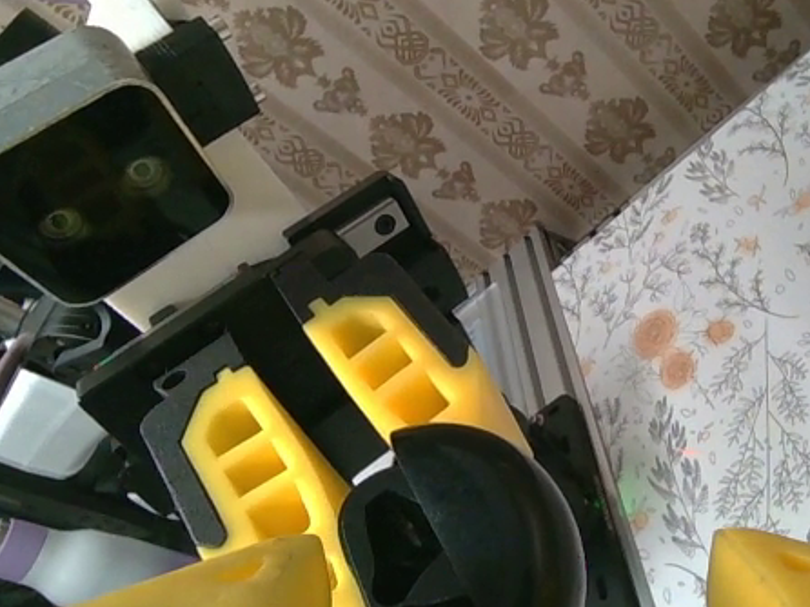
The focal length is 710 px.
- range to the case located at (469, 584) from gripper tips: 1.4cm.
